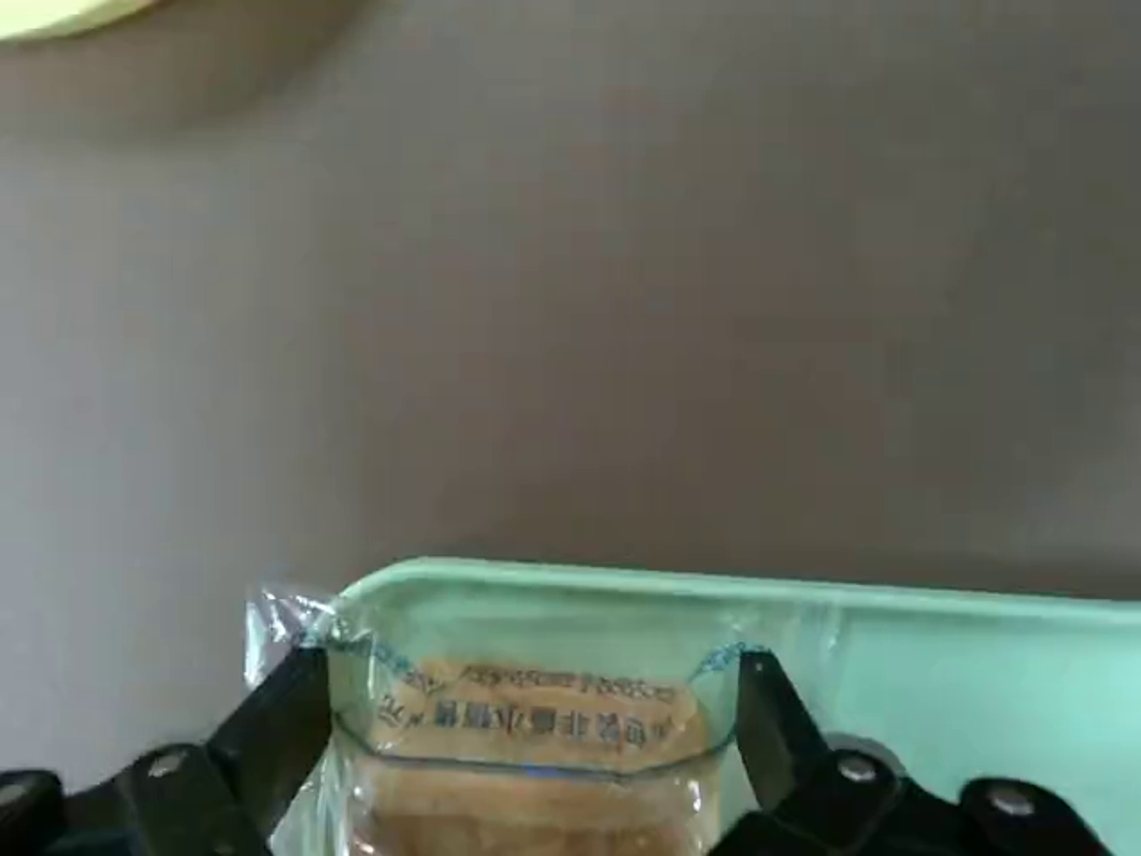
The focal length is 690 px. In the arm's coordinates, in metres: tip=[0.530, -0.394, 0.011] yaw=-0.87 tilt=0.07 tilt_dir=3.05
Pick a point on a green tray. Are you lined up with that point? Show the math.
Green tray: at (976, 685)
Where the gripper would land: (537, 662)
Error right in the image ~ 0.102 m
Error up in the image ~ -0.009 m
Image right, in the arm's axes = (cos(yaw), sin(yaw)) = (cos(-0.87), sin(-0.87)) = (0.645, -0.764)
Image up, in the arm's axes = (-sin(yaw), cos(yaw)) = (0.764, 0.645)
Move = error right * image right + error up * image up = 0.102 * (0.645, -0.764) + (-0.009) * (0.764, 0.645) = (0.059, -0.084) m
Target = tip + move = (0.530, -0.394) + (0.059, -0.084) = (0.589, -0.478) m
Distance to move = sqrt(0.059**2 + (-0.084)**2) = 0.103 m
Lined up (within 0.02 m)? 0.103 >= 0.02, so no
